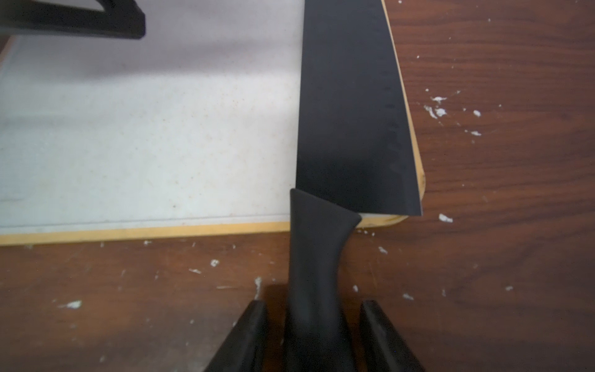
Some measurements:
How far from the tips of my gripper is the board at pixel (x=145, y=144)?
12.6 cm
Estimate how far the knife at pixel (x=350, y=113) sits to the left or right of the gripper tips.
right by 3.0 cm
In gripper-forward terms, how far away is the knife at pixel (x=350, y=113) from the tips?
7.9 cm
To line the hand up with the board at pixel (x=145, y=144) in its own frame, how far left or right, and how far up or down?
left by 9.7 cm / up by 5.2 cm
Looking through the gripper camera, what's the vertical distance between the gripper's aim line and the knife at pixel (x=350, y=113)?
up by 6.7 cm
